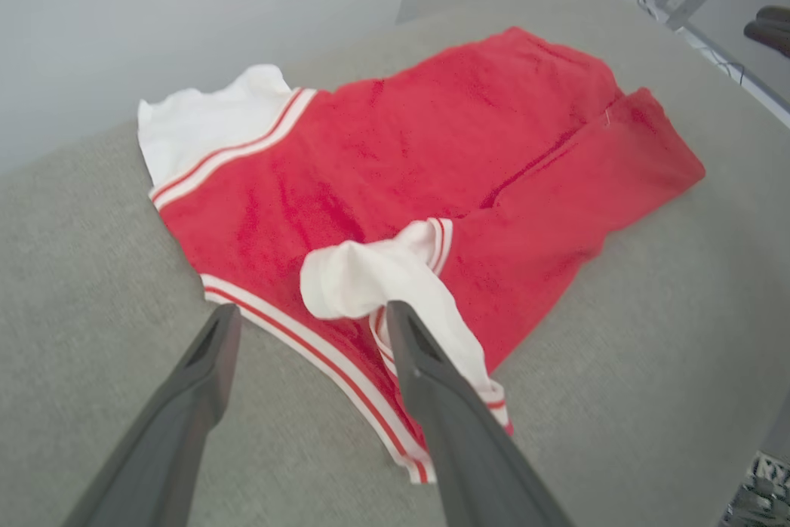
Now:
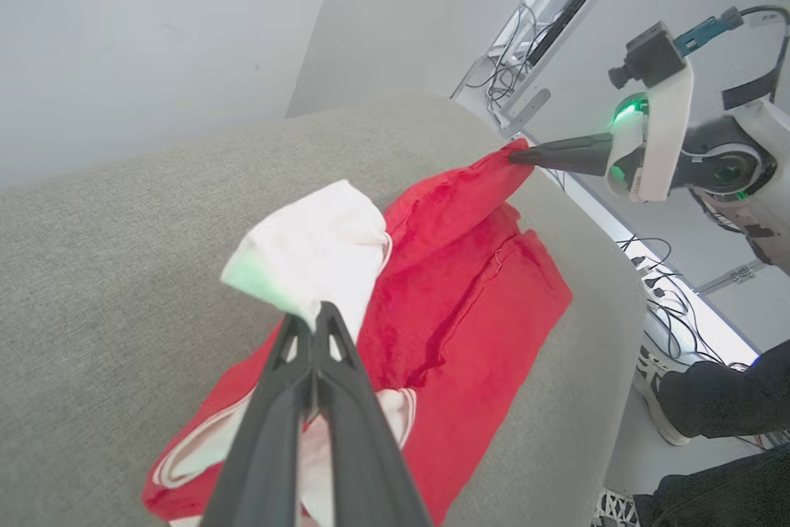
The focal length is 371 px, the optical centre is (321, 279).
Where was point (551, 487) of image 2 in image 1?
[714, 424]
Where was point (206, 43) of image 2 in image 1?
out of view
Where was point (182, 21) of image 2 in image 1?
out of view
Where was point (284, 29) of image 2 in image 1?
out of view
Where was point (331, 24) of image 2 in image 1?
out of view
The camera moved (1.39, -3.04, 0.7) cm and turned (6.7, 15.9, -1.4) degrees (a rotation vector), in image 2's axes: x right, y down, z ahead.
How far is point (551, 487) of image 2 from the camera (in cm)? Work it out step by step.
In image 1: (714, 424)
Lens distortion: too large to triangulate
Estimated depth ≈ 32.0 cm
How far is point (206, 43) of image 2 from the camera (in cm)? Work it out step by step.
In image 1: out of view, so can't triangulate
Estimated depth ≈ 45.6 cm
